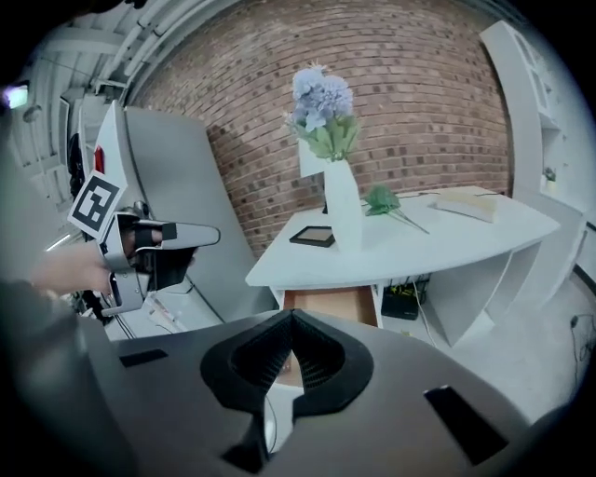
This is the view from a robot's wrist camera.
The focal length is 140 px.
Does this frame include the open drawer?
yes

